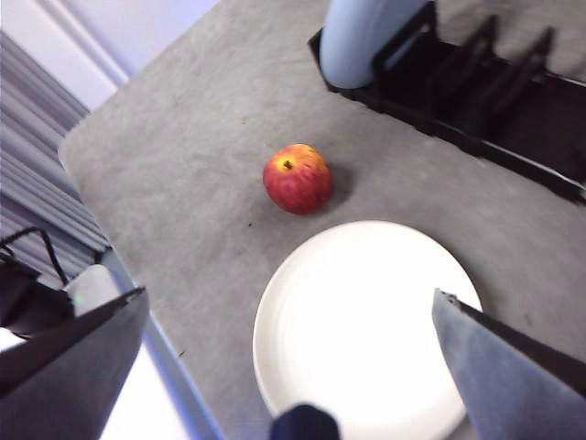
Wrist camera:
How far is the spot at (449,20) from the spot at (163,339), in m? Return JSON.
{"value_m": 0.533}
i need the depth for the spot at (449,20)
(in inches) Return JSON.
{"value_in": 21.5}
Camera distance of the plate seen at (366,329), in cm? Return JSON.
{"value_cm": 37.5}
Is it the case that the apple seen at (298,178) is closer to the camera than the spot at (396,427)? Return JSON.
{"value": false}
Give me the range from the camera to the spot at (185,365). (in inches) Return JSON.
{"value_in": 16.9}
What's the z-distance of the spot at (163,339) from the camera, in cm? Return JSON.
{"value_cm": 46.0}
